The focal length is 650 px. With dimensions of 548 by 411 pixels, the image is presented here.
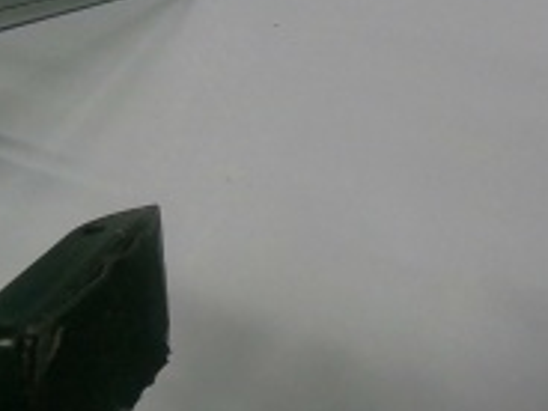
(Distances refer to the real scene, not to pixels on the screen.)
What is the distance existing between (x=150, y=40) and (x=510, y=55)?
0.392ft

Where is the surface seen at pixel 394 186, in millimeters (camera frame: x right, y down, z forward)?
(32, -5, 170)

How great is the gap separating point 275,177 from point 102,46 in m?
0.083

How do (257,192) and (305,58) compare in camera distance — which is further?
(305,58)

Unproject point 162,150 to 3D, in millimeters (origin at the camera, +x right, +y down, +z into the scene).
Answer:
(-30, -15, 183)

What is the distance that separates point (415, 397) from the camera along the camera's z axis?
0.129 metres

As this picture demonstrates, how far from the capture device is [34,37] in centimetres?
22.2

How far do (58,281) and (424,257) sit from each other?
0.097 m

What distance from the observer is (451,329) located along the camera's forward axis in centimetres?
14.0

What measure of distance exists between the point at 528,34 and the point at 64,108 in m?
0.154

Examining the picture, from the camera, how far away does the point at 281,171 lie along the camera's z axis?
0.176m

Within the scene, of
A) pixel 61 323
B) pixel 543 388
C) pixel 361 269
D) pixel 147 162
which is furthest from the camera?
pixel 147 162

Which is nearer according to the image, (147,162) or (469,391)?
(469,391)

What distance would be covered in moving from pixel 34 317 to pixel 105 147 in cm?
11.8

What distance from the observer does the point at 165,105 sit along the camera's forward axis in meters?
0.196

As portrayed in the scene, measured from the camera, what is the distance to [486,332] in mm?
139

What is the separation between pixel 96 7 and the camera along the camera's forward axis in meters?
0.234

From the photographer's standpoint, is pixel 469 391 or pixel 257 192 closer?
pixel 469 391

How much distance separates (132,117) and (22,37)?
0.191 feet

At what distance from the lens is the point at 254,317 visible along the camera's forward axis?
14.5 cm

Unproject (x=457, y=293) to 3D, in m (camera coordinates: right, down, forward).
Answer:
(0.043, 0.020, 0.146)

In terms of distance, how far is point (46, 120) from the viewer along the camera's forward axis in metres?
0.193

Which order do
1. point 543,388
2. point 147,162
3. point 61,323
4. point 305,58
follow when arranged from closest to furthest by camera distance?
1. point 61,323
2. point 543,388
3. point 147,162
4. point 305,58
